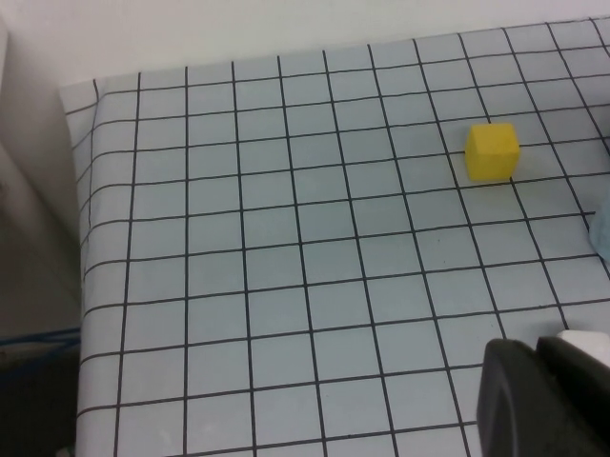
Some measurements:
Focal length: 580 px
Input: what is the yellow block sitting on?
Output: a white surface with grid lines
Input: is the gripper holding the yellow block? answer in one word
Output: no
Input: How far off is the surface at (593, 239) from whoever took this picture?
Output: 0.520 meters.
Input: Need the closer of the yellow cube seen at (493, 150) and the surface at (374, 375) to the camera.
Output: The surface at (374, 375).
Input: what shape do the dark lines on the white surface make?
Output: a grid of squares
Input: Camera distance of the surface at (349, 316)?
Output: 0.490 meters.
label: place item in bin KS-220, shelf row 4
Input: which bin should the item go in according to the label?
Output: the item should go in bin KS-220.
